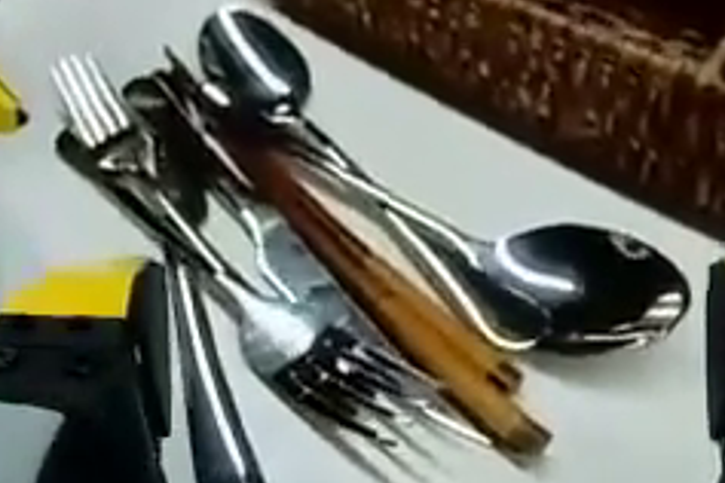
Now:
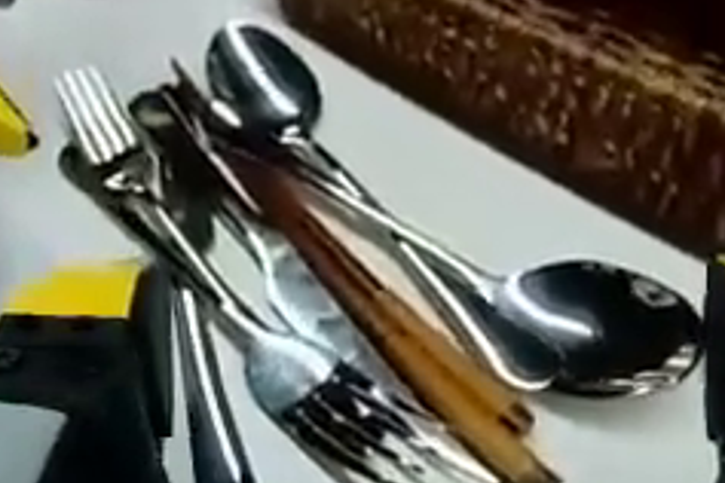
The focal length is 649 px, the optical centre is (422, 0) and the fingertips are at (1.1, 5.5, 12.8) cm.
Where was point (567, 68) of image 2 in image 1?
[546, 42]
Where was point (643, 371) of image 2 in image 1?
[624, 324]
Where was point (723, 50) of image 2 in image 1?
[702, 26]
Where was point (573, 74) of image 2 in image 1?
[552, 49]
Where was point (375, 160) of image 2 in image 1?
[363, 135]
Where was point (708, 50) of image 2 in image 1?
[687, 27]
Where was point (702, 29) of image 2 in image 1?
[680, 5]
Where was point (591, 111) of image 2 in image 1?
[572, 82]
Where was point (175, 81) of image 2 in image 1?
[168, 67]
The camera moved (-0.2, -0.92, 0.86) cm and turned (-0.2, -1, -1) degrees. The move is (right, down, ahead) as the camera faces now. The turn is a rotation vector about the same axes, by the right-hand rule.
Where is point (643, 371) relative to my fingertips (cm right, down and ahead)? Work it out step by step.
In image 1: (624, 324)
Lens distortion: too large to triangulate
Depth by eye ≈ 13.9 cm
Right of the camera ≈ 5.7 cm
Down from the camera ≈ 9.5 cm
From the fingertips = (right, down, depth) - fingertips = (5.7, 9.5, 13.9) - (1.1, 5.5, 12.8) = (4.6, 4.0, 1.1) cm
Is that point where the fingertips would close? no
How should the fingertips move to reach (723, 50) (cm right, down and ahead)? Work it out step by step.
In image 1: (702, 26)
Lens distortion: too large to triangulate
Depth by eye ≈ 25.5 cm
Right of the camera ≈ 12.8 cm
Down from the camera ≈ 2.1 cm
From the fingertips = (right, down, depth) - fingertips = (12.8, 2.1, 25.5) - (1.1, 5.5, 12.8) = (11.7, -3.4, 12.7) cm
Is that point where the fingertips would close? no
